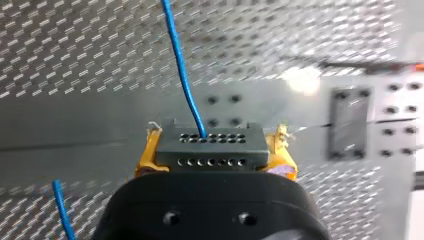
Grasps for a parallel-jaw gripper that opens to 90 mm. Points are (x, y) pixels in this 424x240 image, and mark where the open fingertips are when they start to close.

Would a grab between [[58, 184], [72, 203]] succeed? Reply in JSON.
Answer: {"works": false, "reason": "too_narrow"}

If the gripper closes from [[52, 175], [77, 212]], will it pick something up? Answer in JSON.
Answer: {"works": true}

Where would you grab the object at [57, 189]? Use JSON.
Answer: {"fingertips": [[53, 197], [75, 190]]}

